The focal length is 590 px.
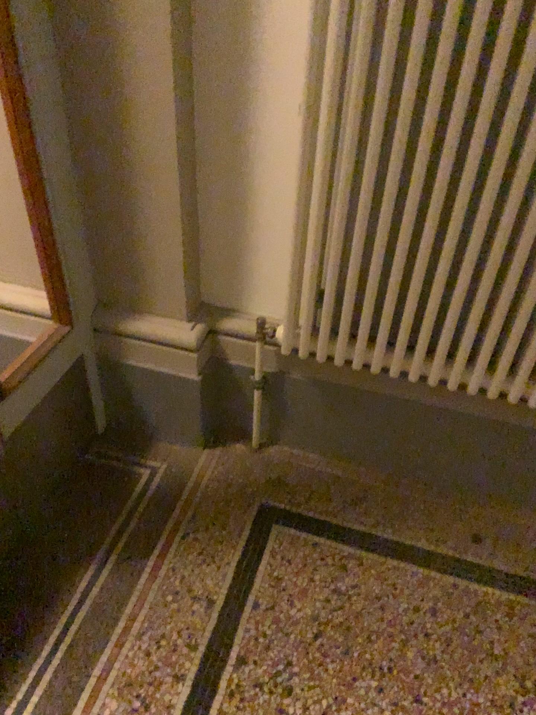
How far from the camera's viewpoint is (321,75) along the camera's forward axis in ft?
3.58

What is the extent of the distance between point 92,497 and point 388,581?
83 cm

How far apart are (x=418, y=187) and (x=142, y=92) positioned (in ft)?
1.97

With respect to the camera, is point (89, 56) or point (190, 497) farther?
point (190, 497)

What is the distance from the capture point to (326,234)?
1290mm

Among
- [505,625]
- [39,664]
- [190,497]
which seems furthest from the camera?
[190,497]

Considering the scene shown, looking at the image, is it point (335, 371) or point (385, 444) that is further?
point (385, 444)

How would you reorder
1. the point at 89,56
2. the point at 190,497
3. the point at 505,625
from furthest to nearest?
1. the point at 190,497
2. the point at 505,625
3. the point at 89,56

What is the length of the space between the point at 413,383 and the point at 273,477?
529 millimetres

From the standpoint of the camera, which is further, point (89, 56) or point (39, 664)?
point (39, 664)

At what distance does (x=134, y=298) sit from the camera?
5.14ft

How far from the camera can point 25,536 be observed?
58.0 inches

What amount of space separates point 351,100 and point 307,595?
44.3 inches

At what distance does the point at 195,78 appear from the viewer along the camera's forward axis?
1266 mm

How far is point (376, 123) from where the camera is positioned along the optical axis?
1.10 meters

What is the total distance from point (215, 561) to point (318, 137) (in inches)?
41.4

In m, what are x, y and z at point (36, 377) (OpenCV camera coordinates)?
(-0.56, 0.07, 1.43)

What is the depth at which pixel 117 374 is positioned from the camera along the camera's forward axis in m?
1.70

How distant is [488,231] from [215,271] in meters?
0.69

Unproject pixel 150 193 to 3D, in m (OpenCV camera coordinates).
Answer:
(-0.27, -0.36, 1.37)

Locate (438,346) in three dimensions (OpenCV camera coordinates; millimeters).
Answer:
(400, -8, 1384)

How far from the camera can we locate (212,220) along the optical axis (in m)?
1.48

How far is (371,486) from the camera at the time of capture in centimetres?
174
